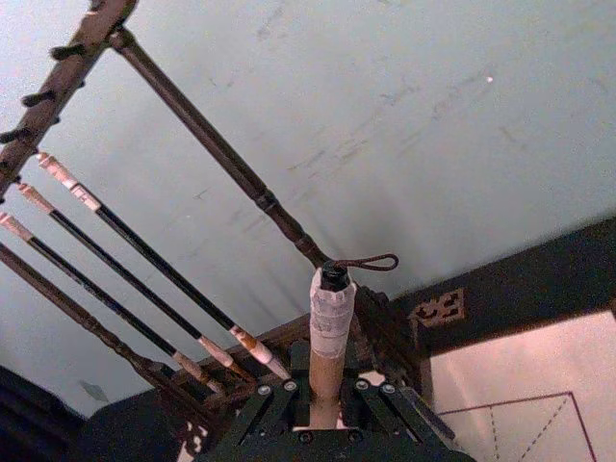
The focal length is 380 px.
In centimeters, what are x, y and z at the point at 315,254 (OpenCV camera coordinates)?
(0.6, 1.6, 26.3)

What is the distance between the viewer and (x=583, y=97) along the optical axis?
0.886 feet

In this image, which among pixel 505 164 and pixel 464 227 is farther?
pixel 464 227

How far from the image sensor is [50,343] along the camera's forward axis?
71.0 centimetres

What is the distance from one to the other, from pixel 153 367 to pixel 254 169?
0.229 metres

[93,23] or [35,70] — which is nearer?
[93,23]

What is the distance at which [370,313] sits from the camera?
0.912 feet

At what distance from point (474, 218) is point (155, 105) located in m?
0.315

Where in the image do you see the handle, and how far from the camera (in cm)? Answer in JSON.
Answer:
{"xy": [332, 318], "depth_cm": 12.8}

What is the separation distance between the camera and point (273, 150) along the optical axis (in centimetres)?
35.4

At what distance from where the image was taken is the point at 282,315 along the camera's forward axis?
0.498 m

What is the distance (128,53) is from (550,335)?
329 millimetres

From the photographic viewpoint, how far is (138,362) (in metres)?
0.387

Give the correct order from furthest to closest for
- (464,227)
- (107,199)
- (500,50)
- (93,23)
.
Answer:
(107,199)
(464,227)
(500,50)
(93,23)

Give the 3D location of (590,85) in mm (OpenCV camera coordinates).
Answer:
(201, -103, 265)

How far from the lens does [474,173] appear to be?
1.060ft

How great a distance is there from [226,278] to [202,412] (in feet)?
0.507

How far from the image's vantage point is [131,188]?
42.5cm
